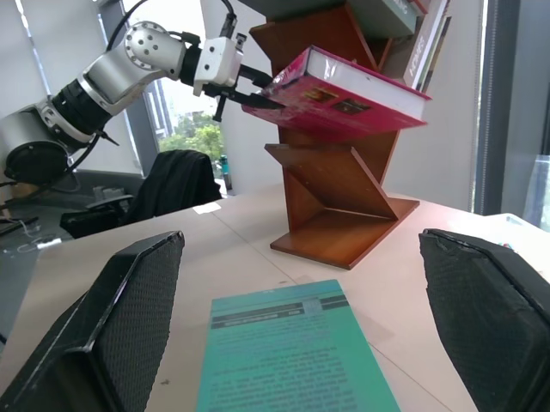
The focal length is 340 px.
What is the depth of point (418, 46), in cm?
48.9
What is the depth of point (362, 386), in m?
0.284
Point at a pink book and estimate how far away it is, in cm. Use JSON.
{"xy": [337, 100], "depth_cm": 35.2}
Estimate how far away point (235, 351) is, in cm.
34.6
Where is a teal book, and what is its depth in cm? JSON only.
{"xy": [289, 349], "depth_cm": 33.7}
